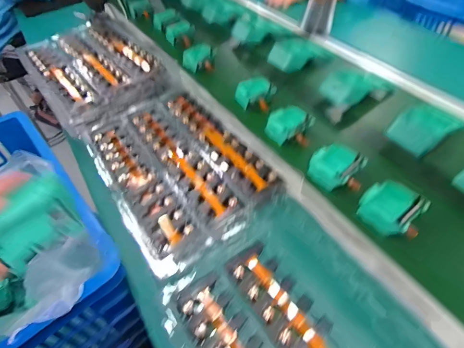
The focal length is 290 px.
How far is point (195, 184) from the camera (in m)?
0.53
